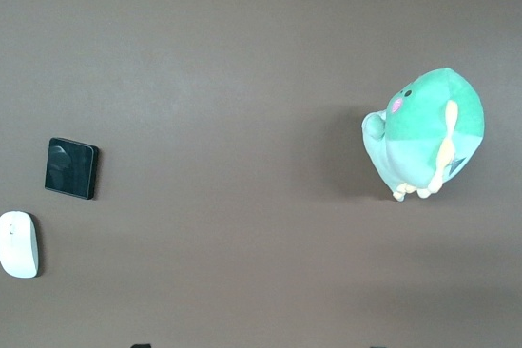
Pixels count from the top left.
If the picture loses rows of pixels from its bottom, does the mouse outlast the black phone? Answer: no
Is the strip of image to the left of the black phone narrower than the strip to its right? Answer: yes
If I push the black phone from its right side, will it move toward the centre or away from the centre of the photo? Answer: away from the centre
